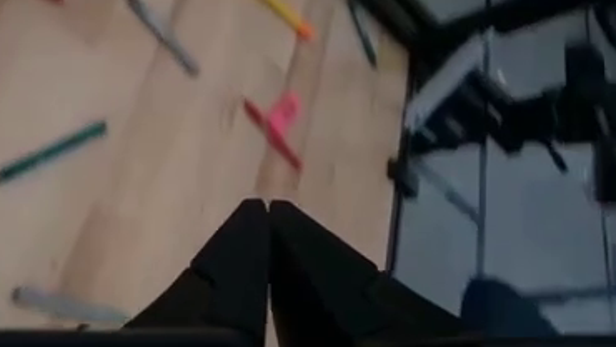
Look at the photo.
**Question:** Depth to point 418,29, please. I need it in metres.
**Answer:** 0.727 metres

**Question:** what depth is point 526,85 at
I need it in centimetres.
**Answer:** 357.4 centimetres

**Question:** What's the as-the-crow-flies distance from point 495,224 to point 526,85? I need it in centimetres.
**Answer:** 112.3 centimetres

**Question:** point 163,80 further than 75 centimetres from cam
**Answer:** No

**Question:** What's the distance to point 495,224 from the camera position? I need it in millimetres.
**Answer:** 2909 millimetres

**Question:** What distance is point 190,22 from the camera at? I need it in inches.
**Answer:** 17.7 inches

